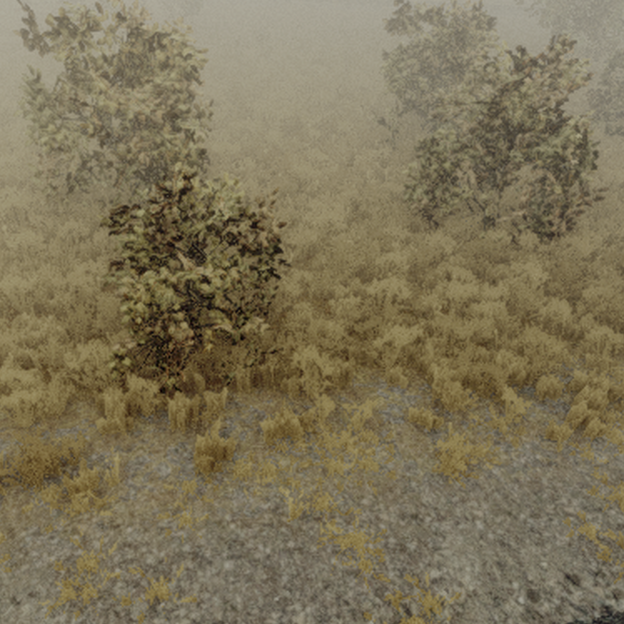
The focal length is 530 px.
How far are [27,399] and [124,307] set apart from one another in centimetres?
164

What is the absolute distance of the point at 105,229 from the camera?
9.13m

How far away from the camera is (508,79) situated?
9701mm

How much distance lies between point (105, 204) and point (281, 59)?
15.2 meters

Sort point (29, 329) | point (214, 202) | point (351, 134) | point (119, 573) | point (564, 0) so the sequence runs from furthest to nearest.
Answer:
point (564, 0)
point (351, 134)
point (29, 329)
point (214, 202)
point (119, 573)

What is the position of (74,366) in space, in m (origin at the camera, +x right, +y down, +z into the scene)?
(-2.99, 0.69, 6.41)

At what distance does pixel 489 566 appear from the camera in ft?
16.6

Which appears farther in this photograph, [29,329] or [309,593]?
[29,329]

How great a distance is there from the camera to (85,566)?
176 inches

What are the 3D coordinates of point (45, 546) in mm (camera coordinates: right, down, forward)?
(-2507, 2205, 4646)

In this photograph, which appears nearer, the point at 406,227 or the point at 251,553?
the point at 251,553

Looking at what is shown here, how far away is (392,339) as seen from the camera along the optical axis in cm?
756

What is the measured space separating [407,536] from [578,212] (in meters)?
7.90

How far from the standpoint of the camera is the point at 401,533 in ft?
17.2

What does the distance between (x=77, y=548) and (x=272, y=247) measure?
4.07 m

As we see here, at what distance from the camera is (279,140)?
49.4ft

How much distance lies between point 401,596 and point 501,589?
0.97 metres

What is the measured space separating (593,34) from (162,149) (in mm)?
22751

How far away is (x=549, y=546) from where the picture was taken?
5.31 metres

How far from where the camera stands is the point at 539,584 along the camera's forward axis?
494 cm

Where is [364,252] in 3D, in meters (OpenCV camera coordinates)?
(0.88, -1.00, 9.66)

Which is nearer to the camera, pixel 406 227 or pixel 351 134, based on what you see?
pixel 406 227

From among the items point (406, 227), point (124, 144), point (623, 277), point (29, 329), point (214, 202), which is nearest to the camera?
point (214, 202)
